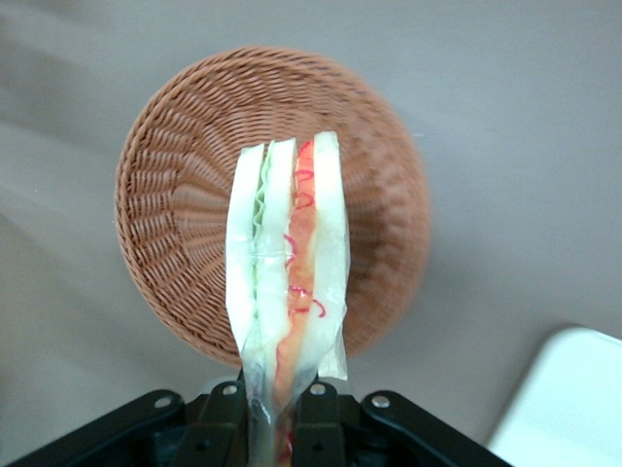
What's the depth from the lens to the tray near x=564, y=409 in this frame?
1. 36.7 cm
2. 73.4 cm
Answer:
1. 36.7 cm
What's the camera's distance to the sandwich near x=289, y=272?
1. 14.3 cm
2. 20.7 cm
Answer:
1. 14.3 cm
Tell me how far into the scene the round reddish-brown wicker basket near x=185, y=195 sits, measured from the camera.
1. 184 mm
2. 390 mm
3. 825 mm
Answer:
2. 390 mm
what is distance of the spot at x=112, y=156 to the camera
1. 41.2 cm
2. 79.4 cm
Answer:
1. 41.2 cm
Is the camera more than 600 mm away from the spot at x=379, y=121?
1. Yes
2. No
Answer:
2. No
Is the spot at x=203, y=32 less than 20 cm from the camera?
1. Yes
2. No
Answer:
2. No
